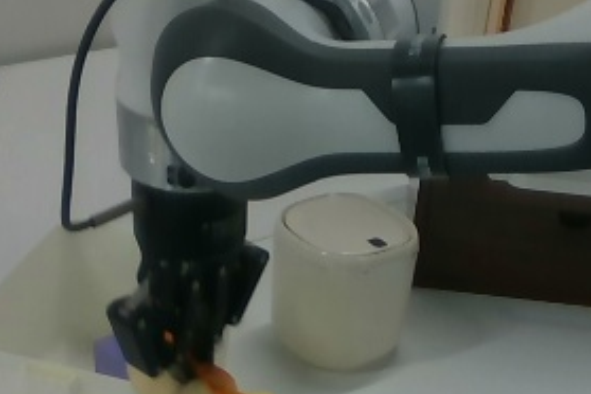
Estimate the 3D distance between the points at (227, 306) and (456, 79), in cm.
33.7
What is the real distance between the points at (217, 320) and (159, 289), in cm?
7.0
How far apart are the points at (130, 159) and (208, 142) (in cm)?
16.2
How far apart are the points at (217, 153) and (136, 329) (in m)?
0.224
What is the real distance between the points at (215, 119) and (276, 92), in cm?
3.4
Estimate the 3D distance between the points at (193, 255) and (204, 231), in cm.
1.8
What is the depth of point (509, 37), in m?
0.593
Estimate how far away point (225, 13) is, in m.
0.629
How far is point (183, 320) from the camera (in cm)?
86.8
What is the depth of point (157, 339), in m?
0.854
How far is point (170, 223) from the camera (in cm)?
80.4
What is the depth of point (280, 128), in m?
0.623
